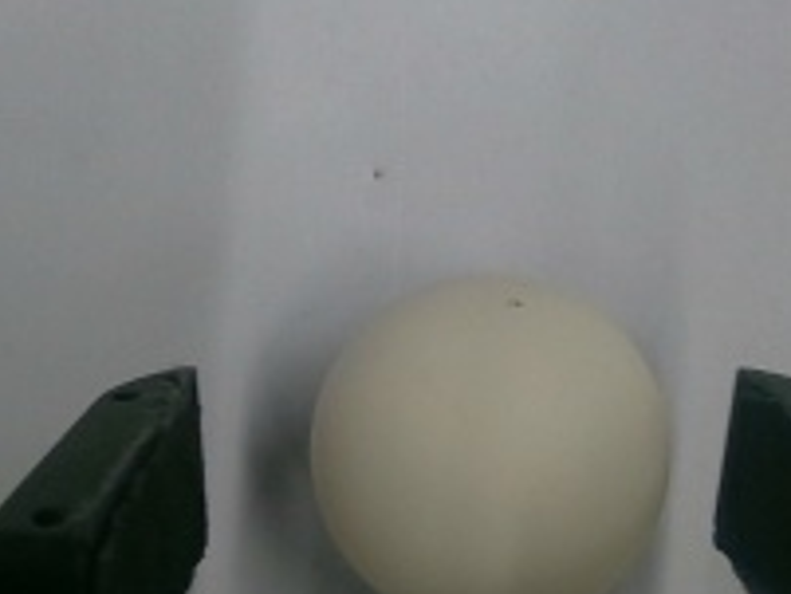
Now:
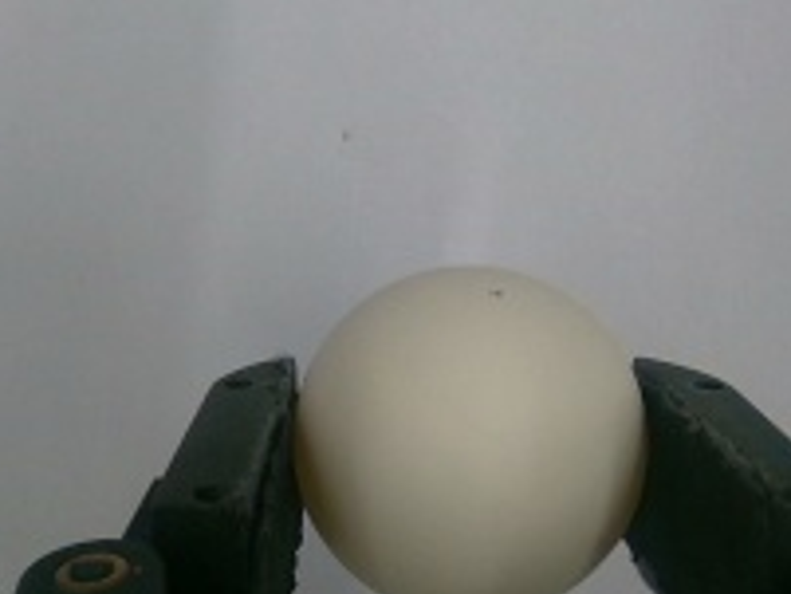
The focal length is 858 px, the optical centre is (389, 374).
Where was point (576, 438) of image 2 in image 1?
moved
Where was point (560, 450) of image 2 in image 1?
moved
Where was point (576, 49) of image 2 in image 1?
[722, 24]
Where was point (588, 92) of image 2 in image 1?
[740, 93]
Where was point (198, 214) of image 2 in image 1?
[134, 288]
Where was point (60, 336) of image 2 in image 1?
out of view
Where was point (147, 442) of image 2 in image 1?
out of view
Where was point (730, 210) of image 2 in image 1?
out of view
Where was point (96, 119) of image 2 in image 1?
out of view
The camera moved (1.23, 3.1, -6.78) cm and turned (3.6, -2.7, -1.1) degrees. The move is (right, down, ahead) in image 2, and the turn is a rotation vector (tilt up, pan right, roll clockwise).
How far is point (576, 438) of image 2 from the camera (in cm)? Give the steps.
Same point in image 1: it moved, so can't triangulate
Depth ≈ 7.9 cm
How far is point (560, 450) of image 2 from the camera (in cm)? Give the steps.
Same point in image 1: it moved, so can't triangulate
Depth ≈ 7.8 cm
